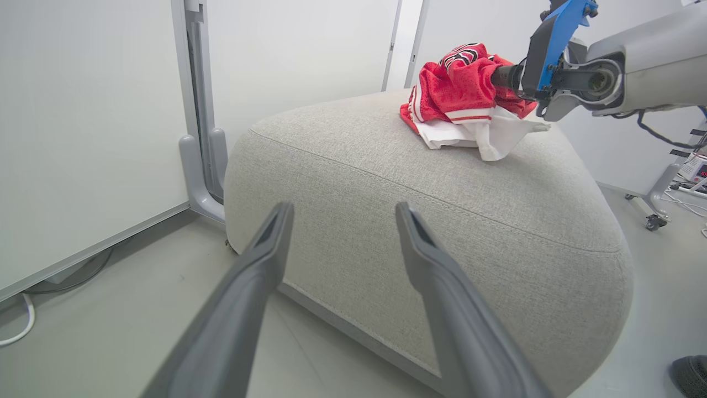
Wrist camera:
the seat seen at (386, 210) z-depth ... 29.9 centimeters
pixel (169, 205) z-depth ... 60.4 centimeters
pixel (443, 206) observed depth ... 28.1 centimeters
